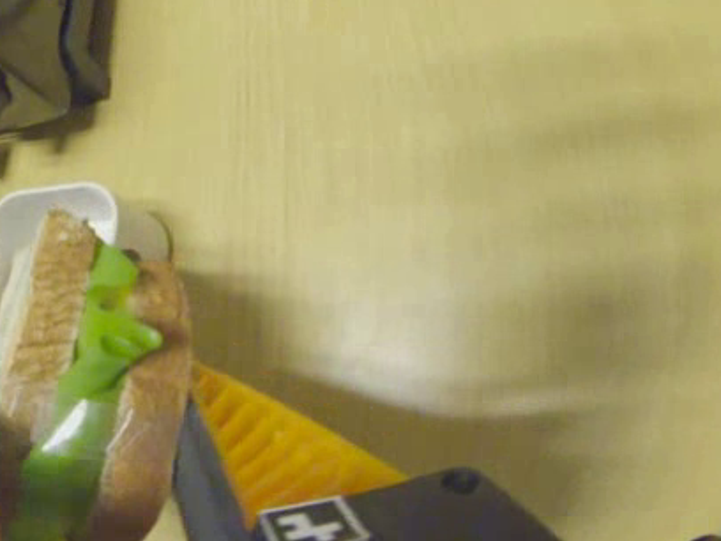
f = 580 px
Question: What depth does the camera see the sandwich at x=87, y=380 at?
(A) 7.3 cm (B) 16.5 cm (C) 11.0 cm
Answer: C

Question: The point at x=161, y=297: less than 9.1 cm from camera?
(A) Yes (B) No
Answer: B

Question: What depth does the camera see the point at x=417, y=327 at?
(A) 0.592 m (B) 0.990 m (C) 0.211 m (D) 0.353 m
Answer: C

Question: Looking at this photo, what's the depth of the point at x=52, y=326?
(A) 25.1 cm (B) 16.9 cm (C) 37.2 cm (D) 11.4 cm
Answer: D

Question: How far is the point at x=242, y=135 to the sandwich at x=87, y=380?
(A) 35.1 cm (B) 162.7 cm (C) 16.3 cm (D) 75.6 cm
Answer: C

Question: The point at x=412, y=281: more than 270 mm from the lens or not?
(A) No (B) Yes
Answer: A

